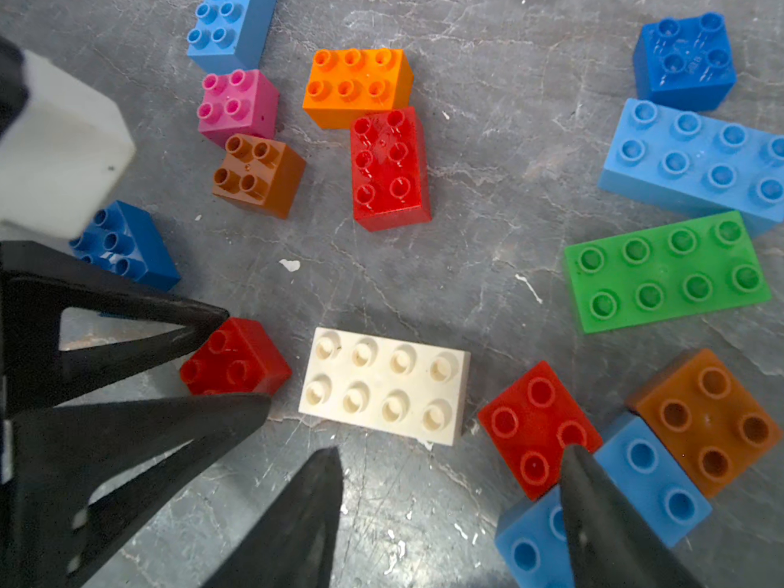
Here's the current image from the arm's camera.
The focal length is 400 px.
Toward the red square brick at (532, 414): must the dark-blue square brick at (686, 59) shift left or right in the frame?
(A) left
(B) right
(A)
In the frame, which way do you look from the long light-blue brick at (703, 163) to find the dark-blue square brick at (686, 59): down or up?
(A) down
(B) up
(B)
With respect to the dark-blue square brick at (686, 59), what is the relative position of the green oblong brick at (665, 269) along the camera's left/right, up/down and forward/back axes?
(A) left by 0.017 m, up by 0.077 m, back by 0.015 m
(B) left by 0.017 m, down by 0.077 m, back by 0.015 m
(B)
